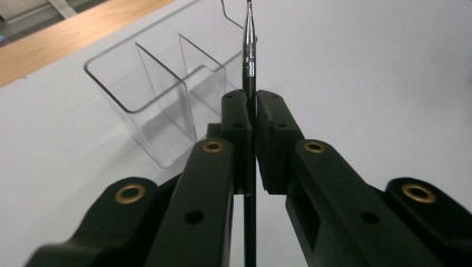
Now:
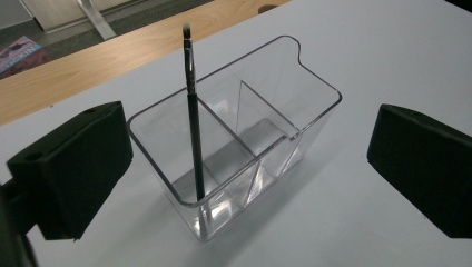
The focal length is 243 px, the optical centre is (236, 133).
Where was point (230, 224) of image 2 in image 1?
[186, 154]
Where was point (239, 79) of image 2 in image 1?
[177, 32]
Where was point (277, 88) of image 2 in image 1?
[215, 41]
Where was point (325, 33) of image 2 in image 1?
out of view
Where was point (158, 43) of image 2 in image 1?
[119, 18]
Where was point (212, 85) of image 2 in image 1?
[154, 38]
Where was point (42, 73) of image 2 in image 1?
[11, 52]
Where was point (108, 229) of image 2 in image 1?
[87, 167]
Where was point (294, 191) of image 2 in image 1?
hidden
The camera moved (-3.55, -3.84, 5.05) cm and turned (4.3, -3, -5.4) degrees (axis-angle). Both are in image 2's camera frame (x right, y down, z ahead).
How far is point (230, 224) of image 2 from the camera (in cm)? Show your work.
Match in image 1: (186, 154)
Lens distortion: small
With the camera's turn undone = (186, 154) rotated by (-4.3, 3, 5.4) degrees = (196, 168)
Disparity in y = 168 - 224 = -56 px
Pixels from centre = 168 - 133 = 35 px
Depth = (focal length * move down - pixels from centre * move ahead) / disparity = (243 * (-3.84) - 35 * 5.05) / (-56) = (-933.12 - 176.75) / (-56) = -1109.87 / (-56) = 19.8 cm
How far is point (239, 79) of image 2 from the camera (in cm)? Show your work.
Match in image 1: (177, 32)
Lens distortion: small
With the camera's turn undone = (177, 32) rotated by (-4.3, 3, 5.4) degrees = (200, 49)
Disparity in x = 200 - 239 = -39 px
Pixels from centre = 200 - 236 = -36 px
Depth = (focal length * move right - pixels from centre * move ahead) / disparity = (243 * (-3.55) - (-36) * 5.05) / (-39) = (-862.65 - (-181.8)) / (-39) = -680.85 / (-39) = 17.5 cm
